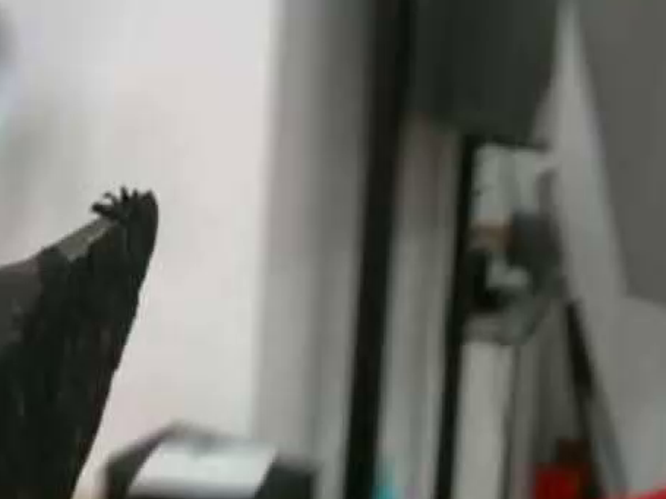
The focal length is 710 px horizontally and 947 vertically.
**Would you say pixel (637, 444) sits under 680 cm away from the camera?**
Yes

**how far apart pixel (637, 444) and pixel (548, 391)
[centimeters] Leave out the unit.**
38.0

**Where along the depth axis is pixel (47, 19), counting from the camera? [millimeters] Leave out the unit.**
945

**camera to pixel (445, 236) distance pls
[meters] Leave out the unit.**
1.441

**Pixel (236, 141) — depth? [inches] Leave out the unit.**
33.4

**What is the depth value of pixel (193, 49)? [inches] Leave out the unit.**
34.0

